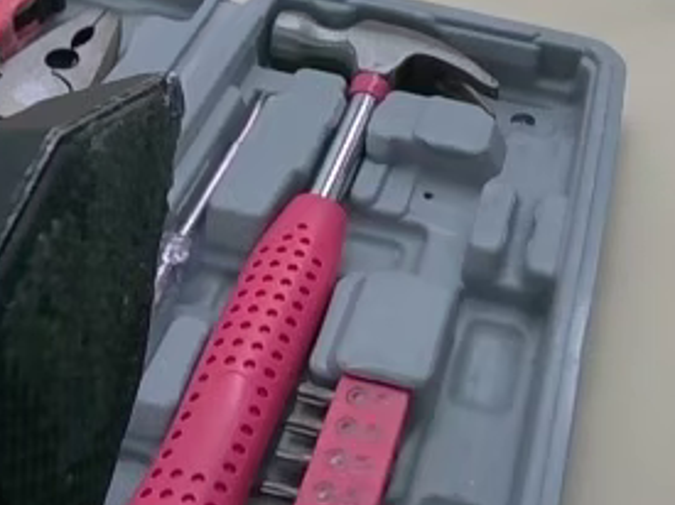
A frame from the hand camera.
Compute the depth of the pink-handled hammer @ 263,354 in camera coordinates. Estimated at 9 in.
How far away from the viewer does point 526,84 sit? Around 12 in.
depth from camera for point 582,381 It's roughly 9 in from the lens.
Give an estimate of the distance between point 141,212 and point 440,386. Somewhere around 6 in.
Find the real distance, not the image one, between point 271,253 and the pink-handled hammer @ 263,354. The distance is about 1 in.
